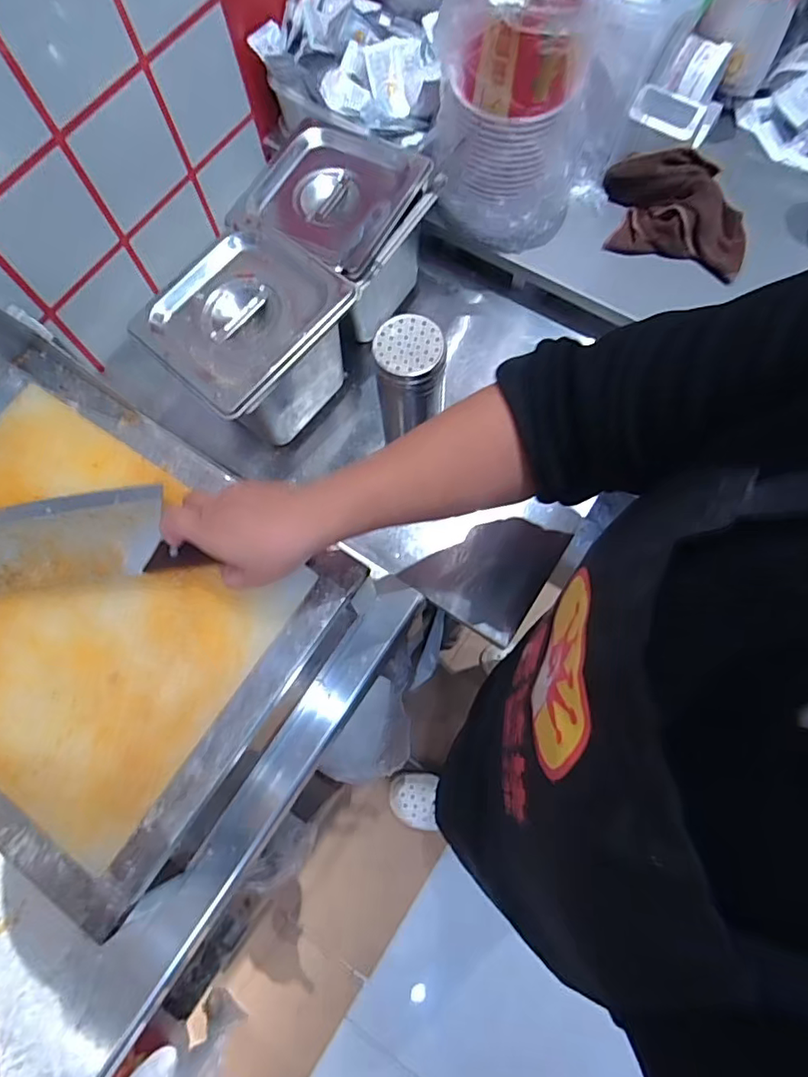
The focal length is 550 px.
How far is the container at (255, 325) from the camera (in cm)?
59.4
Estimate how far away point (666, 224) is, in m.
0.607
